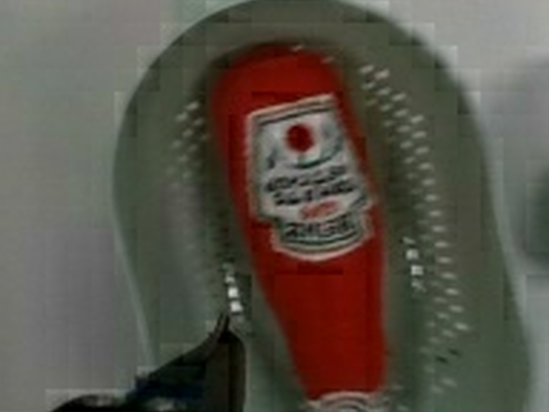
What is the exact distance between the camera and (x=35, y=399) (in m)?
0.45

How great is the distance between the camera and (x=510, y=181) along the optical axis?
441 mm

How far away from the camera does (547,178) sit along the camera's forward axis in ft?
1.45

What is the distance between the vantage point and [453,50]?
444 millimetres

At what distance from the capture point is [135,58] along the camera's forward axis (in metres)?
0.44

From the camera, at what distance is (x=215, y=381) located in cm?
13.3

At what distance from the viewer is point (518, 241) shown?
1.450 feet

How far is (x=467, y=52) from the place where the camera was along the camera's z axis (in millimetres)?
444
